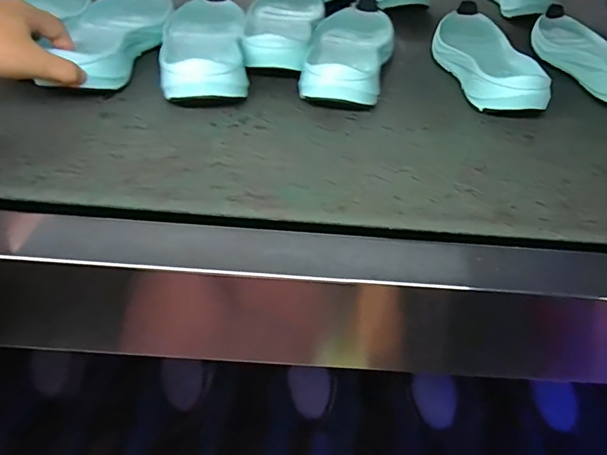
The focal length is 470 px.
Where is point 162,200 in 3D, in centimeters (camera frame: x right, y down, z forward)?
(-9.7, -1.9, 33.8)

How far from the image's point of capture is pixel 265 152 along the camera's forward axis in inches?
15.17

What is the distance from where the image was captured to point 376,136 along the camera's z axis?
16.43 inches

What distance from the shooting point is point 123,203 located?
1.124 ft

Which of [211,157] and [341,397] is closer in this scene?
[211,157]

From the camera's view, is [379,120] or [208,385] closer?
[379,120]

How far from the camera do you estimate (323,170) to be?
37.2cm

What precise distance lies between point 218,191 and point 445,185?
0.566ft

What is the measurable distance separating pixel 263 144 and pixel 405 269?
17.2 cm

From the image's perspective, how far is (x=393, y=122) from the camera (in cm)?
43.6

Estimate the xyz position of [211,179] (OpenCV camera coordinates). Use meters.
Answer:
(-0.067, -0.035, 0.356)

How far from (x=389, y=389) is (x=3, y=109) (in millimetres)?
597

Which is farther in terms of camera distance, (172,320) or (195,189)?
(172,320)

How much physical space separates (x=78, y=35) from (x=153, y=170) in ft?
0.780

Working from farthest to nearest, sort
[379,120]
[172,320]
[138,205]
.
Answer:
1. [172,320]
2. [379,120]
3. [138,205]

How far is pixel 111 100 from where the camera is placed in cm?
44.5

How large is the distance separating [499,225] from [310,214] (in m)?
0.136

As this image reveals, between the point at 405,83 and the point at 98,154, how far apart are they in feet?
1.008

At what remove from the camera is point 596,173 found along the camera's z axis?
37.6cm

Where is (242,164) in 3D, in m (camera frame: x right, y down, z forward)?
(-0.046, -0.049, 0.374)

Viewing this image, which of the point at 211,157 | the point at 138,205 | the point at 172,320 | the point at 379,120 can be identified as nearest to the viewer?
the point at 138,205

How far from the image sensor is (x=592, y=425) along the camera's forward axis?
0.657 m

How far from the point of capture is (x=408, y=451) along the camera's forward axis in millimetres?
678
